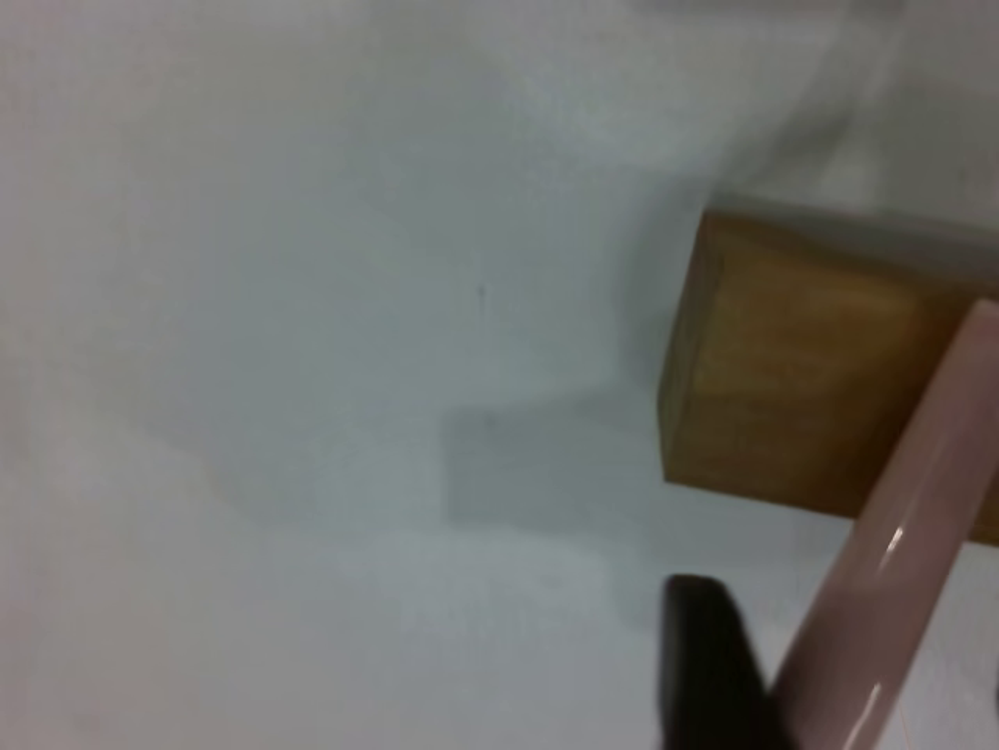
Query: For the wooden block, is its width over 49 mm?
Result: No
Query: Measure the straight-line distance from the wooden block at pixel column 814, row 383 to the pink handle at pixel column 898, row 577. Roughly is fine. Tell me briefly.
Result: Just about 25 mm.
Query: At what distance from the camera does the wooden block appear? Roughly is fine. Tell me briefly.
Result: I'd estimate 120 mm.
